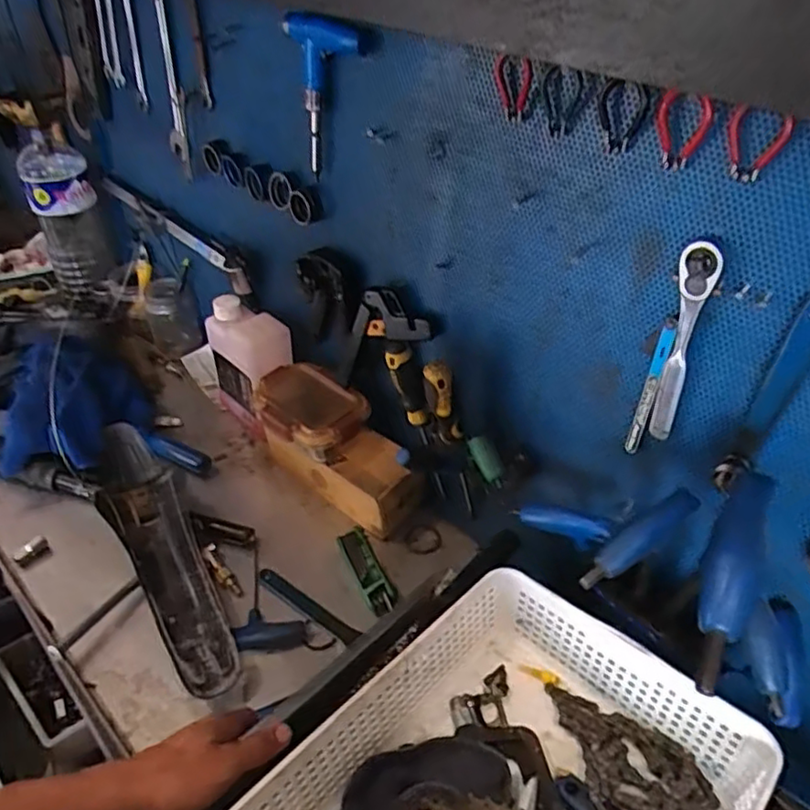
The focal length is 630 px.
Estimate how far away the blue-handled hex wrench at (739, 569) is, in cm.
38.2
